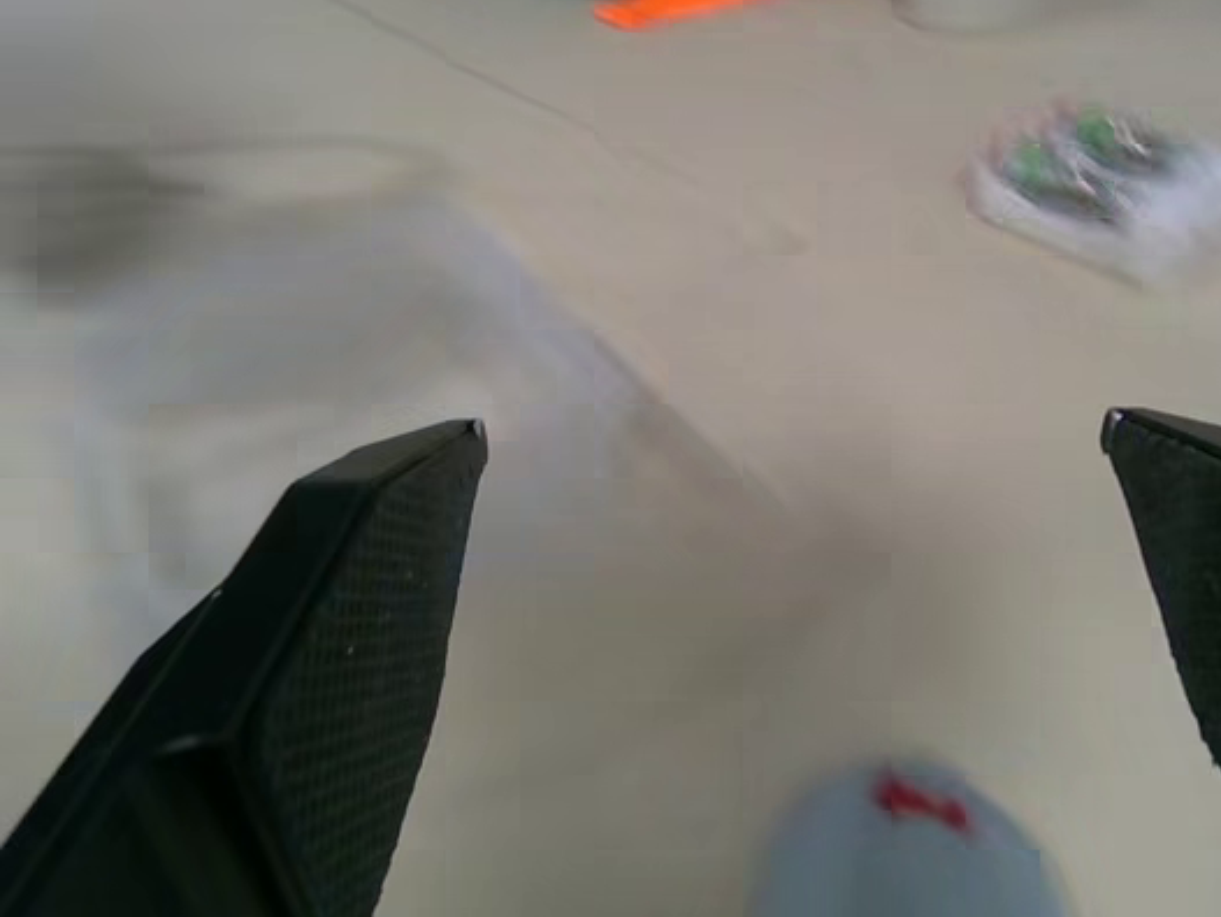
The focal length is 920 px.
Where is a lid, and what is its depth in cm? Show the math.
Pixel: (906, 867)
Opposite edges: (769, 841), (1034, 841)
Apparent span = 1034 - 769 = 265 px
Physical span ≈ 4.6 cm
Distance from the camera = focal length · physical span / apparent span = 920 · 4.6 / 265 = 16.0 cm
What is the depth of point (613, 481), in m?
0.237
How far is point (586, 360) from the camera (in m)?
0.275
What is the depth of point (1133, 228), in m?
0.314
